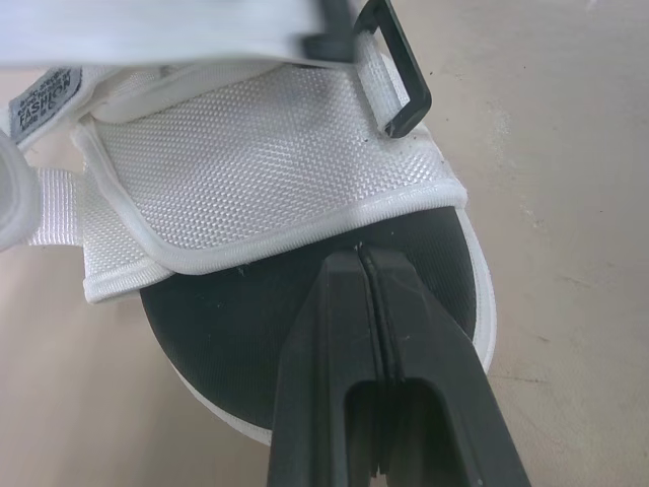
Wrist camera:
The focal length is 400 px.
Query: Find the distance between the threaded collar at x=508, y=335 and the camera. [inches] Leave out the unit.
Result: can't see any threaded collar
